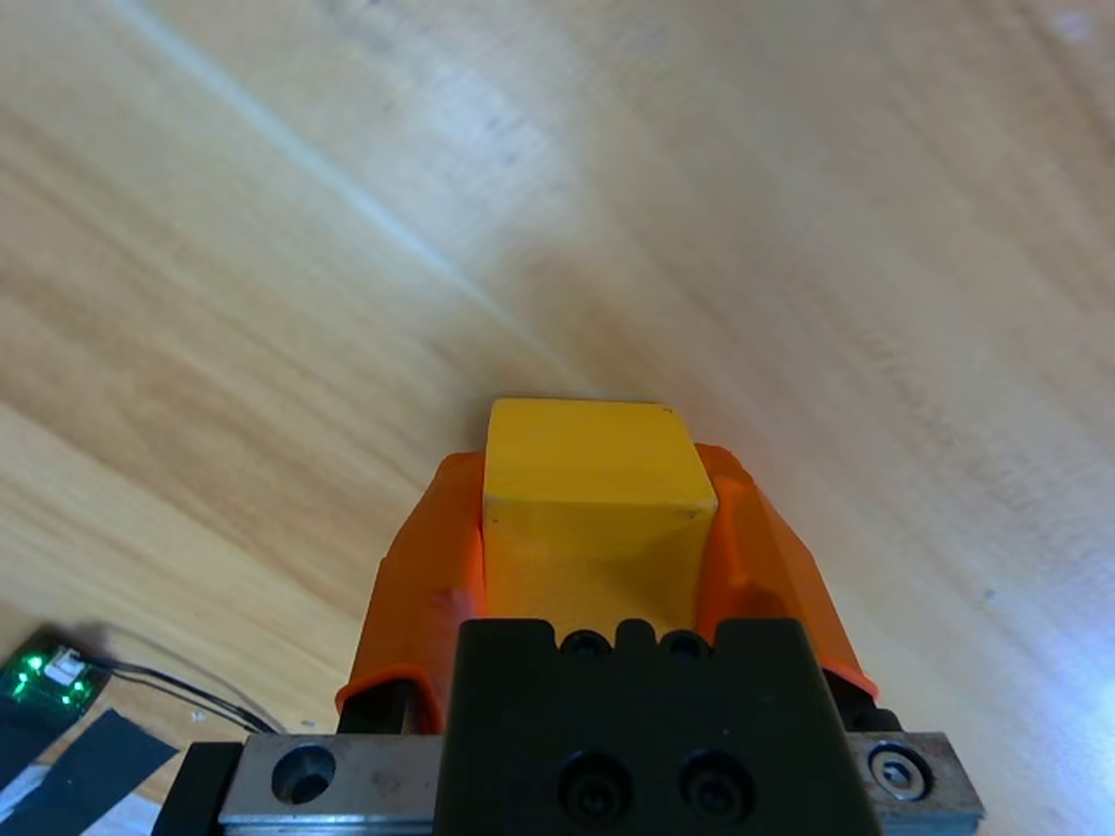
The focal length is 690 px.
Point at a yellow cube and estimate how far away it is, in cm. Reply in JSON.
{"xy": [598, 488], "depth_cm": 11.7}
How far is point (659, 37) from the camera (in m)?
0.11
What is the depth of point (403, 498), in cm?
16.0
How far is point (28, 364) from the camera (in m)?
0.14
